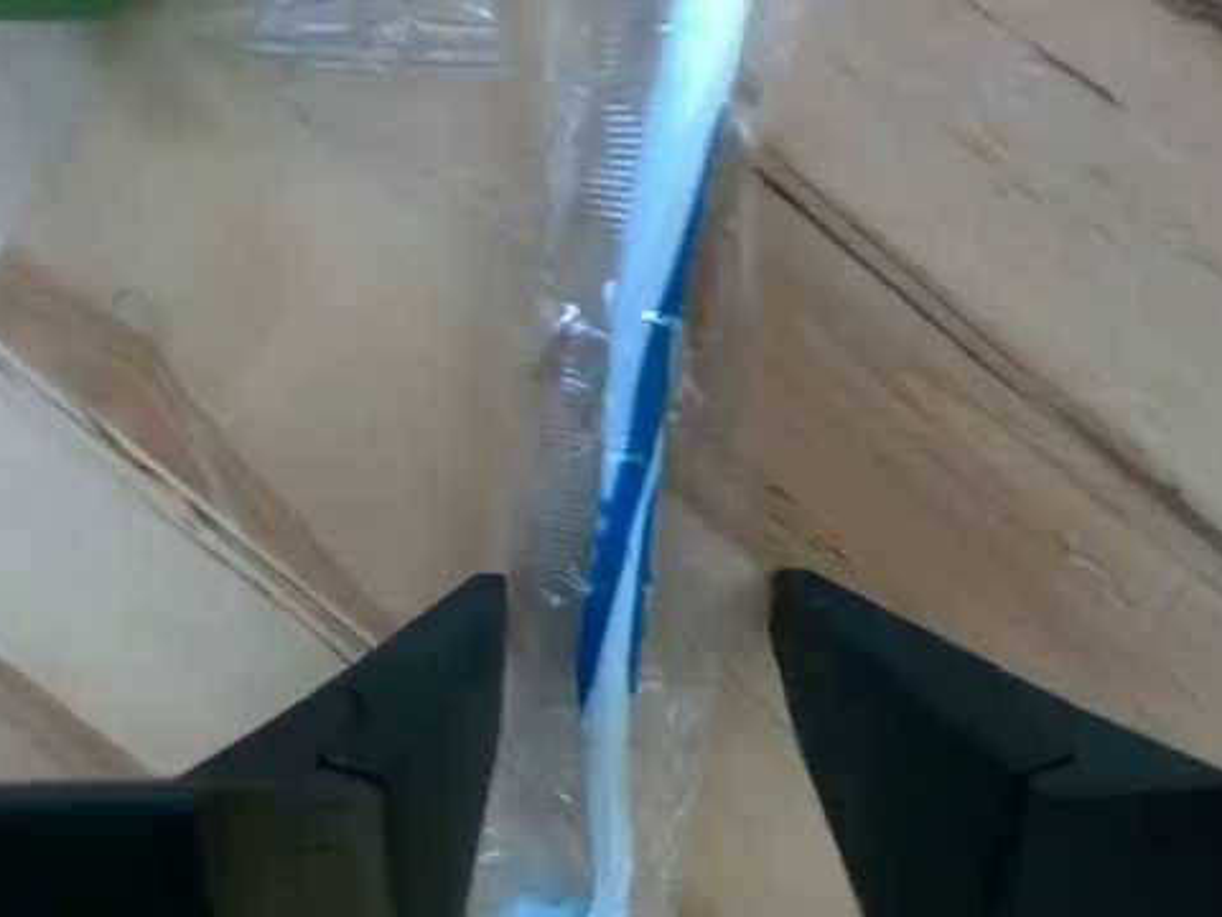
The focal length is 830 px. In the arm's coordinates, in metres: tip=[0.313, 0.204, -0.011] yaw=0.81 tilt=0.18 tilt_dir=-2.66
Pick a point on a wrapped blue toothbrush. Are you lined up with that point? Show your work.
Wrapped blue toothbrush: pixel (635, 383)
Going straight down, the gripper lands at: (656, 600)
Offset right in the image ≈ -0.004 m
Offset up in the image ≈ 0.028 m
Image right, in the arm's axes = (cos(yaw), sin(yaw)) = (cos(0.81), sin(0.81)) = (0.689, 0.724)
Image up, in the arm's axes = (-sin(yaw), cos(yaw)) = (-0.724, 0.689)
Move = offset right * image right + offset up * image up = -0.004 * (0.689, 0.724) + 0.028 * (-0.724, 0.689) = (-0.023, 0.016) m
Goal = tip + move = (0.313, 0.204) + (-0.023, 0.016) = (0.290, 0.220) m
Distance to move = sqrt((-0.023)^2 + 0.016^2) = 0.028 m
Lined up (within 0.02 m)? 0.028 >= 0.02, so no
